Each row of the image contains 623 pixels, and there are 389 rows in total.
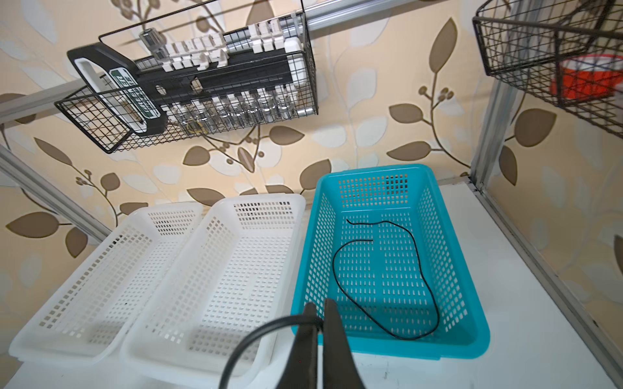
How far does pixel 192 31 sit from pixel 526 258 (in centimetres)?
78.4

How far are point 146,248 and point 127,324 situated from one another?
0.32 m

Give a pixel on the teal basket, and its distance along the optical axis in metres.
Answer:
[372, 172], 0.524 metres

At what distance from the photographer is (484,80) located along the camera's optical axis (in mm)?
456

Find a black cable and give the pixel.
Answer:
(411, 338)

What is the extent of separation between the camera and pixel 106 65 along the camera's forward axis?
0.973 ft

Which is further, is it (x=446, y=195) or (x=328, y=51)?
(x=446, y=195)

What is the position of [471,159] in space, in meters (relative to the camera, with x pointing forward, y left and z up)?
(0.575, -0.399, 0.074)

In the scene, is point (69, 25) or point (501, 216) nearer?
point (69, 25)

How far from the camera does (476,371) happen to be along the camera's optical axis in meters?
0.32

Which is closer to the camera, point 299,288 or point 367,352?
point 367,352

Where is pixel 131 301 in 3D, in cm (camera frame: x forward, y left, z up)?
(54.7, 47.1, -26.4)

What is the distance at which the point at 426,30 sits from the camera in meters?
0.40

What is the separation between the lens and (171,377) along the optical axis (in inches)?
12.32

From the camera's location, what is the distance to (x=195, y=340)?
17.28 inches

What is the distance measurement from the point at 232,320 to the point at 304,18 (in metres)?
0.55

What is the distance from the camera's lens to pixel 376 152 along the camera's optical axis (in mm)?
562

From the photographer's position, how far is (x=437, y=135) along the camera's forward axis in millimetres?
535

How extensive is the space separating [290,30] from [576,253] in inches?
24.16
